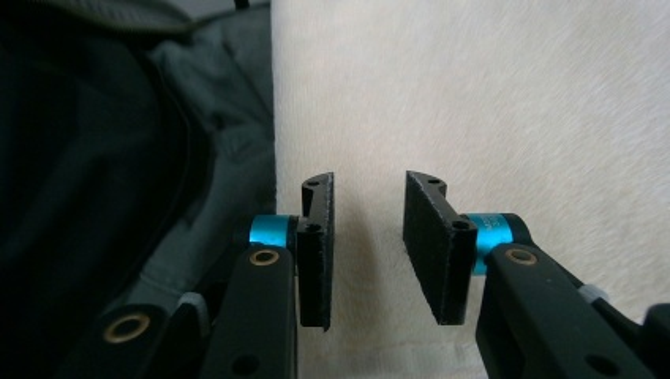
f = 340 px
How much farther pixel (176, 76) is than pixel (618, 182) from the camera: 19 cm.
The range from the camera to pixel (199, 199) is 25 cm.
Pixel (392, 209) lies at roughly 14 cm from the camera.
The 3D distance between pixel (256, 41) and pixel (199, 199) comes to 17 cm.
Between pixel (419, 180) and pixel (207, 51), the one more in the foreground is pixel (419, 180).
